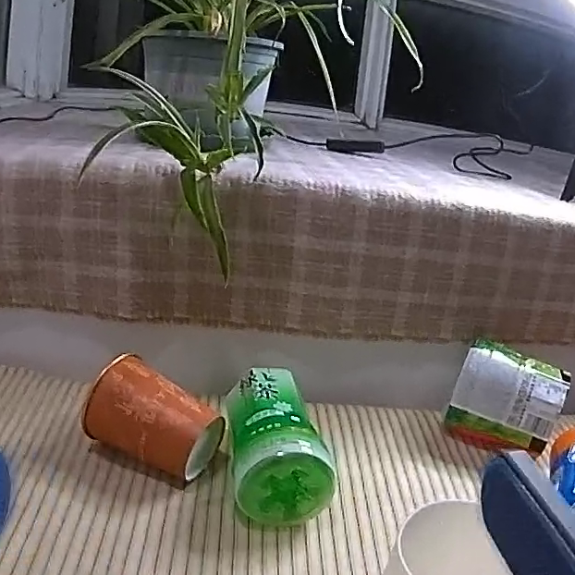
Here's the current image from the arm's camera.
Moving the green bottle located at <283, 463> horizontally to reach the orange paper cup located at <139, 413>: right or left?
Left.
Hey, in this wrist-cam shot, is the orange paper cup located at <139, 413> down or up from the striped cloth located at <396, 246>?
Down.
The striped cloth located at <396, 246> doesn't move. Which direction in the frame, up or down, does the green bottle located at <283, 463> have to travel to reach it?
Up.
